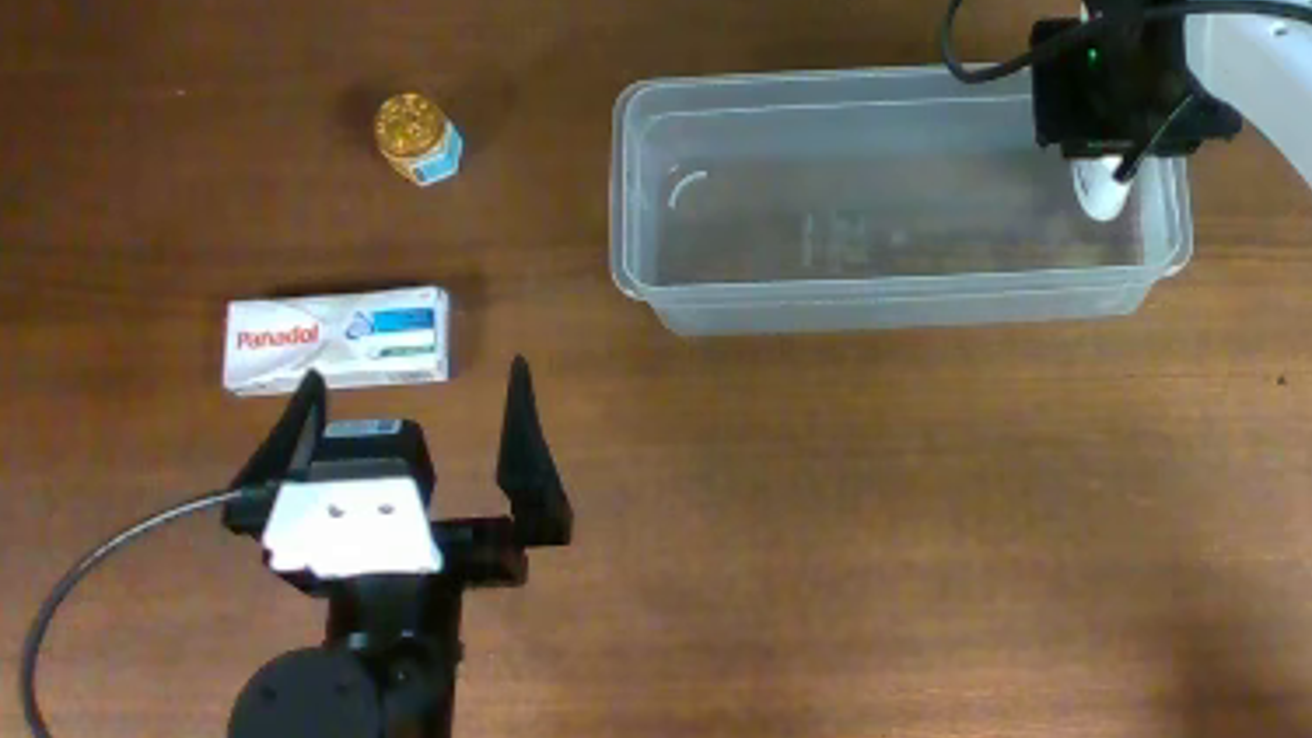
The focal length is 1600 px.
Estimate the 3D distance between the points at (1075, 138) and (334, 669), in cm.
41.0
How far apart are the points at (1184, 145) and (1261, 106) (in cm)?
20.9
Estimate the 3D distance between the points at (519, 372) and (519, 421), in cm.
3.3
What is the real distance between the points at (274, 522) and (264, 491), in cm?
1.7
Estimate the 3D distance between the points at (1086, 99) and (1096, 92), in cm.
1.9
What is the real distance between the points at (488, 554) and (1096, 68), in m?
0.356
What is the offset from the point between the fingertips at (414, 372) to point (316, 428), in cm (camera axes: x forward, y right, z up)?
-0.5, -4.6, -2.6
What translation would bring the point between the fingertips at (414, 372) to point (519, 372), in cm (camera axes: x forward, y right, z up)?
-1.2, 5.3, 0.1
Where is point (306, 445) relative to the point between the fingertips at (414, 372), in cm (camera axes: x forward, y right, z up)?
-0.7, -5.0, -3.4
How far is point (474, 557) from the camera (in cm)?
70.9
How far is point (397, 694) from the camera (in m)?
0.626
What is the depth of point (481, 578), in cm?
73.8
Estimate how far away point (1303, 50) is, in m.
0.569
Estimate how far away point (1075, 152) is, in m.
0.803
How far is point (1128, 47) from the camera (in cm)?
66.8
